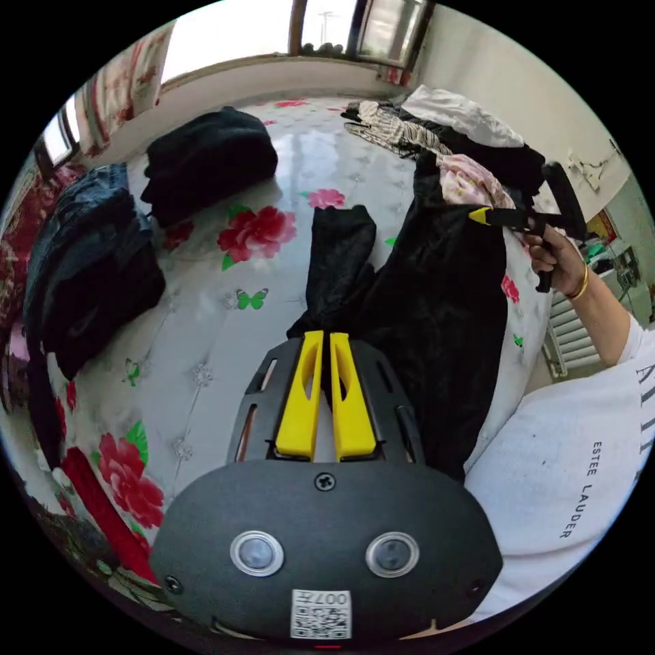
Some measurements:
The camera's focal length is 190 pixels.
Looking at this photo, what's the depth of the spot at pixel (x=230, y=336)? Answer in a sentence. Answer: I'd say 0.281 metres.
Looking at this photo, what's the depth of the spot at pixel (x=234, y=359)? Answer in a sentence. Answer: I'd say 0.271 metres.
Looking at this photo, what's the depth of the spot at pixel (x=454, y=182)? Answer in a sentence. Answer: I'd say 0.387 metres.
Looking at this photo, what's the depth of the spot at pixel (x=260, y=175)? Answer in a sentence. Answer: I'd say 0.344 metres.
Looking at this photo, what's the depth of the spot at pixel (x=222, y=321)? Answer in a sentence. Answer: I'd say 0.286 metres.
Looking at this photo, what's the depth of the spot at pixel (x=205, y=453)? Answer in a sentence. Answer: I'd say 0.225 metres.
